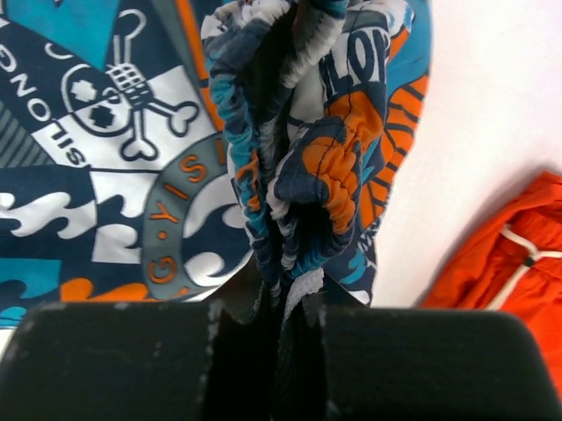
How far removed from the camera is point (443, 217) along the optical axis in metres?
0.35

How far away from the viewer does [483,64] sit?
28.8 centimetres

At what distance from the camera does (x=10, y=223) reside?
0.29m

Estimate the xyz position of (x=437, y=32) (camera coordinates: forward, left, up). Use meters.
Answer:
(0.264, -0.122, 0.140)

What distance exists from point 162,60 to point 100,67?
2.09 inches

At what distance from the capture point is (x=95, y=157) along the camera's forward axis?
282mm

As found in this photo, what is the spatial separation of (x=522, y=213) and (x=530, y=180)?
1.99 inches

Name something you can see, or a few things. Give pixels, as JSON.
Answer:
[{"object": "gathered elastic waistband", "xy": [290, 263]}]

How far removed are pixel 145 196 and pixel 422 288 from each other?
1.025 ft

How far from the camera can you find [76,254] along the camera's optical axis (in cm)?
30.9

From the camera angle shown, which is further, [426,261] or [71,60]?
[426,261]

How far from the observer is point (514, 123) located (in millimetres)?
316

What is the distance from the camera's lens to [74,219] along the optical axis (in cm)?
29.8

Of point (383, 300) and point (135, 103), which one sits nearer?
point (135, 103)

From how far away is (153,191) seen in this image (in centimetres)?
28.7

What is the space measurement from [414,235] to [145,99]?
285 mm

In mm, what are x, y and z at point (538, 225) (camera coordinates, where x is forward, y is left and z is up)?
(307, -236, -15)

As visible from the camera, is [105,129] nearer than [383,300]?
Yes
